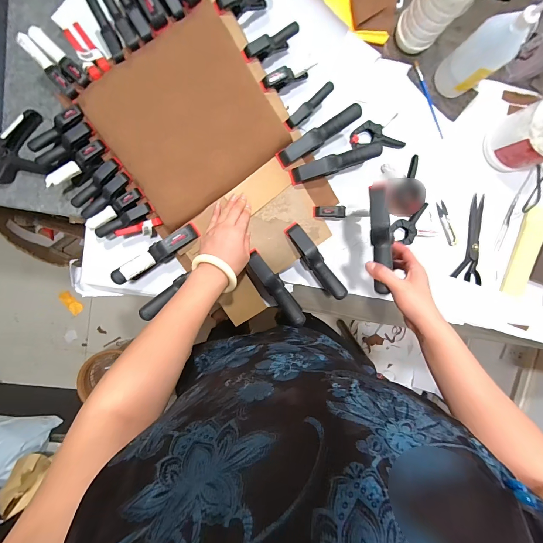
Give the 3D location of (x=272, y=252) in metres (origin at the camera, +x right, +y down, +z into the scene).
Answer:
(0.003, -0.039, 0.587)

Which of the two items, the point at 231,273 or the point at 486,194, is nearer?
the point at 231,273

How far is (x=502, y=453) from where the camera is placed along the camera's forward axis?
326 millimetres

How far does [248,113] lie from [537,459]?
622mm

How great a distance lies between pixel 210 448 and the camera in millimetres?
199

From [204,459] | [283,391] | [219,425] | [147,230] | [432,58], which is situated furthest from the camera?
[432,58]

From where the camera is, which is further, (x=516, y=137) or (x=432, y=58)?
(x=432, y=58)

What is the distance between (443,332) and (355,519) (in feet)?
1.055

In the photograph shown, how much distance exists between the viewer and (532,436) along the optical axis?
0.326 metres

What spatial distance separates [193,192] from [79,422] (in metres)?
0.382

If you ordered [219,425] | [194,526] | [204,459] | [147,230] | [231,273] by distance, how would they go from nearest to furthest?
[194,526] → [204,459] → [219,425] → [231,273] → [147,230]

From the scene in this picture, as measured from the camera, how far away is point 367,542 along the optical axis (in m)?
0.135

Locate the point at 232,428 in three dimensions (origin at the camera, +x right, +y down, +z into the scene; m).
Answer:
(-0.030, 0.118, 0.213)

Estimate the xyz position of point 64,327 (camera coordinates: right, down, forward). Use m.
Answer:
(-0.948, 0.258, 1.301)

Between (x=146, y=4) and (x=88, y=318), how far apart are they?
1274 mm

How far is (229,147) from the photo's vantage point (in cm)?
51.3

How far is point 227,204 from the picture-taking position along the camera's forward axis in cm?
53.1

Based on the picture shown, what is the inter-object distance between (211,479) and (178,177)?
46.7 centimetres

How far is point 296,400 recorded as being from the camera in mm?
241

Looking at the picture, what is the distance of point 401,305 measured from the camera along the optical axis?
420mm

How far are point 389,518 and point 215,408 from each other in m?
0.145

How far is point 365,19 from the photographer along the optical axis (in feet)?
1.867

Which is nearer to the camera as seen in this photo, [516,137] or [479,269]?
[516,137]
